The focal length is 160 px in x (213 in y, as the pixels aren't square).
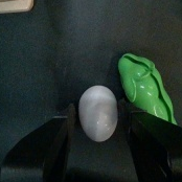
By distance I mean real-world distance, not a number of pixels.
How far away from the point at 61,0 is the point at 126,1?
5.2cm

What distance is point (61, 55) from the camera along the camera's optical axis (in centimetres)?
14.1

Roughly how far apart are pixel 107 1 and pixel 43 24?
2.11 inches

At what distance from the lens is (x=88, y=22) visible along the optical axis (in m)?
0.133

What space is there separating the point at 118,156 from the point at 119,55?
0.281 feet

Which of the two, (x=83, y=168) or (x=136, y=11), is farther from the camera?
(x=83, y=168)

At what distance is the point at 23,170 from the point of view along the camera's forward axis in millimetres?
71

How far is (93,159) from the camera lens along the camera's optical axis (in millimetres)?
181

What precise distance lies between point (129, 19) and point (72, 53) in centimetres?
5.2

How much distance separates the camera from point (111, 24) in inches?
5.28

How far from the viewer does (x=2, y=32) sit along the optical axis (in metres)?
0.134

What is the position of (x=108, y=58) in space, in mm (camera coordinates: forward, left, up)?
(144, -15, 21)

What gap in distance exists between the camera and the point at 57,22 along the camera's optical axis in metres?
0.132

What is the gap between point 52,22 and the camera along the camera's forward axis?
0.132 m

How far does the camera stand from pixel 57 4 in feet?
0.420

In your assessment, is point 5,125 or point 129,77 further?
point 5,125

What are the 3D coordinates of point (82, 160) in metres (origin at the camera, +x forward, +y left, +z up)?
(0.181, 0.010, -0.057)

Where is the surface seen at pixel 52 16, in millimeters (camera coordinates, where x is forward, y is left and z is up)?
(131, 31, 46)

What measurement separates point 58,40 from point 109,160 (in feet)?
0.362

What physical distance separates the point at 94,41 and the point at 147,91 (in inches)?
2.09

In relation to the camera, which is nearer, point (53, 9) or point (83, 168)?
point (53, 9)
